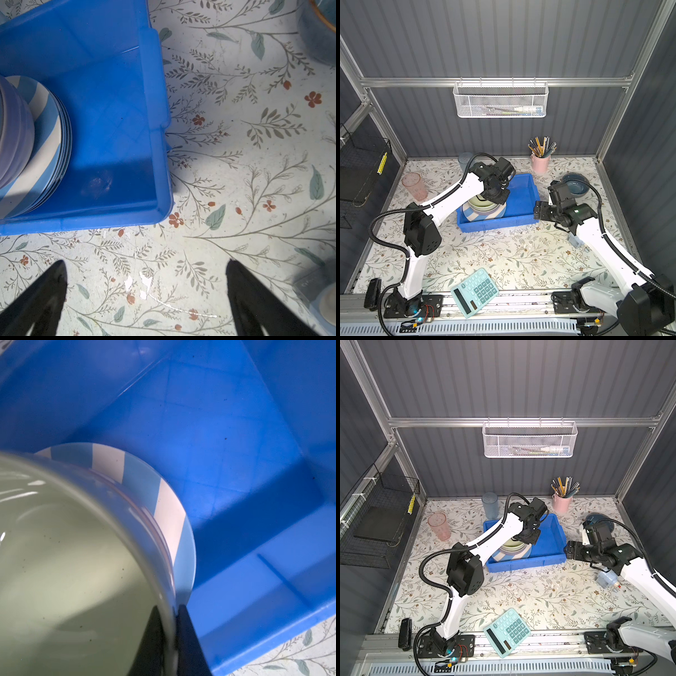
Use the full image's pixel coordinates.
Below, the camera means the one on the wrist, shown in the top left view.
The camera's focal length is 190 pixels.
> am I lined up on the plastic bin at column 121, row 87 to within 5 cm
No.
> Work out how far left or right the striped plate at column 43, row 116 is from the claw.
About 14.7 cm to the left.
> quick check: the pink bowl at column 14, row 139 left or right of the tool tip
Left.
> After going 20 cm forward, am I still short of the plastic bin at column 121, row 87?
Yes.
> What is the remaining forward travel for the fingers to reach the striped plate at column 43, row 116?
Looks like 21.1 cm.
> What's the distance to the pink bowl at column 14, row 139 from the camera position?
The camera is 21.1 cm from the pink bowl at column 14, row 139.
